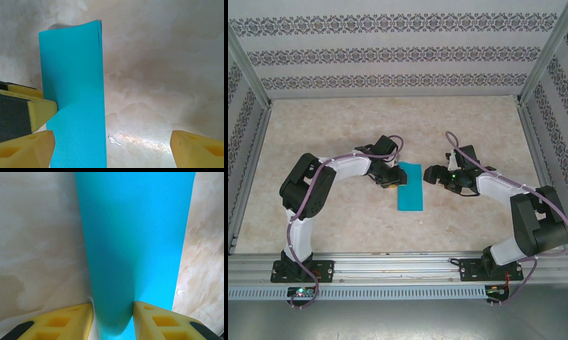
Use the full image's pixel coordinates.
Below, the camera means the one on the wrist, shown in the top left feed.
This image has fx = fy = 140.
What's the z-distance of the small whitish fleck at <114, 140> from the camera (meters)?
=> 0.145 m
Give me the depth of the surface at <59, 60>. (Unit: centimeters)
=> 17.2 cm
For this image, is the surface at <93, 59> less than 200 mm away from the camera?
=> yep
